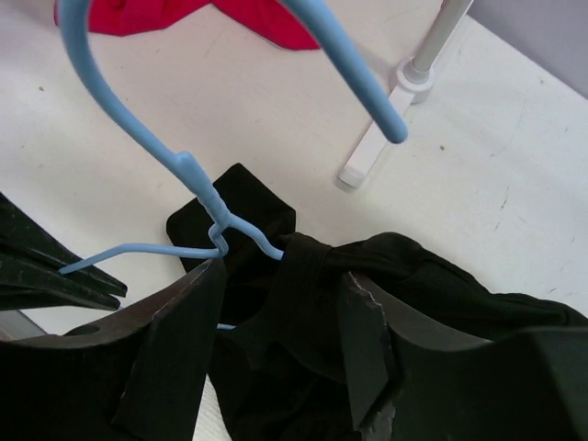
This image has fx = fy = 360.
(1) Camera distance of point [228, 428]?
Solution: Roughly 381 mm from the viewpoint.
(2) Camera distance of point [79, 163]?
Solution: Roughly 436 mm from the viewpoint.
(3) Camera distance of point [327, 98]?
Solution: Roughly 489 mm from the viewpoint.
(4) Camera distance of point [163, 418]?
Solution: Roughly 79 mm from the viewpoint.
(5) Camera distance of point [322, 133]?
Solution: Roughly 477 mm from the viewpoint.
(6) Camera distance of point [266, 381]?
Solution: Roughly 392 mm from the viewpoint.
